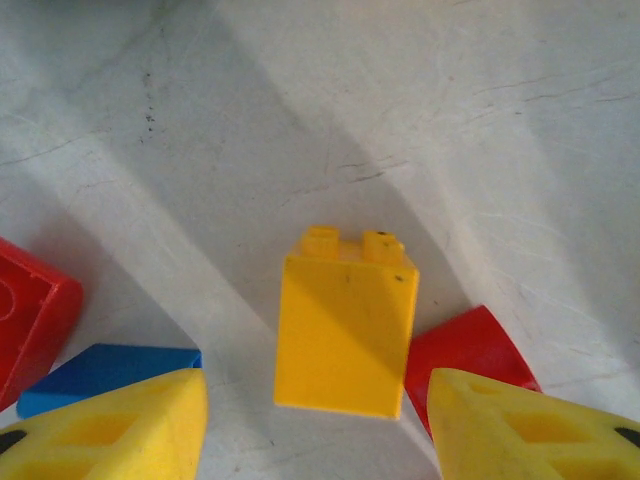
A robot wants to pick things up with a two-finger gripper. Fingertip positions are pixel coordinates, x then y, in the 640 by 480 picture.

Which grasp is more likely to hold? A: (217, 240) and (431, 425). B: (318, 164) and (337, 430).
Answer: B

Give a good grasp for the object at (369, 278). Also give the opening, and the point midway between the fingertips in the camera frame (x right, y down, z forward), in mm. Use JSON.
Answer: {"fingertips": [[253, 297], [436, 309]], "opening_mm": 55, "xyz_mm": [9, 19, 117]}

